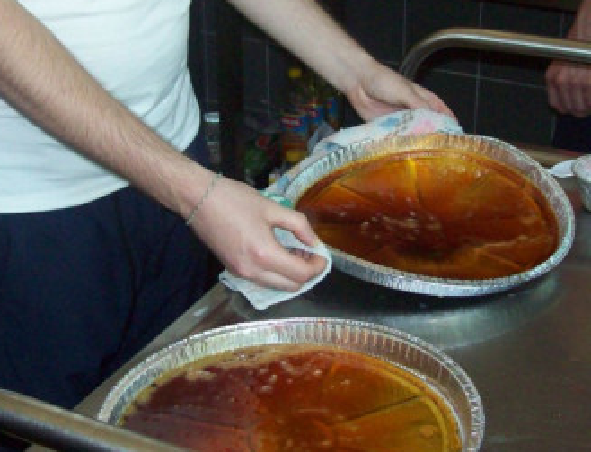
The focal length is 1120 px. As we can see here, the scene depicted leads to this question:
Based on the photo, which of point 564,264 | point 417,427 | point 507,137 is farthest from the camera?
point 507,137

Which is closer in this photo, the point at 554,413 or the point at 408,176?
the point at 554,413

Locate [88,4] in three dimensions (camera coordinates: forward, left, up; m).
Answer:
(1.24, 0.23, 0.25)

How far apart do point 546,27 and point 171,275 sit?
5.13 ft

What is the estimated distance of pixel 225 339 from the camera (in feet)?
3.41

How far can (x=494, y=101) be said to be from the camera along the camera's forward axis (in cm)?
291

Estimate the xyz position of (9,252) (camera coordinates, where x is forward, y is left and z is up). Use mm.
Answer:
(1325, 339, -31)

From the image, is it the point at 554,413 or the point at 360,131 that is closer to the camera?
the point at 554,413

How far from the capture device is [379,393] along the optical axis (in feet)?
3.21

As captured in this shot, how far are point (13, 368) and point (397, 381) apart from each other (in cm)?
59

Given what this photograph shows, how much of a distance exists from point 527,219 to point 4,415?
0.67m

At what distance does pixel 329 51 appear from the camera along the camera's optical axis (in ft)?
4.60

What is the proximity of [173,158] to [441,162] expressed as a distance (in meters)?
0.40

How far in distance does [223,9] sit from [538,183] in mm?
1461

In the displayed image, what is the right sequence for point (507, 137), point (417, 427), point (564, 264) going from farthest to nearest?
point (507, 137), point (564, 264), point (417, 427)

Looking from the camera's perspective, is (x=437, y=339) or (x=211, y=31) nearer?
(x=437, y=339)

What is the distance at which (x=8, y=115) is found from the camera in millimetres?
1273

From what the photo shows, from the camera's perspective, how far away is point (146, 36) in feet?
4.33

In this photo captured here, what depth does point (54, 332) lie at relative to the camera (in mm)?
1384

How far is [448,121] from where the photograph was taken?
133 cm

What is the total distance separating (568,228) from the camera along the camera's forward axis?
3.96 ft

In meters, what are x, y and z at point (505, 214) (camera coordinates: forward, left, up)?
(1.25, -0.23, 0.01)

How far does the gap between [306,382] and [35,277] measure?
0.48 m
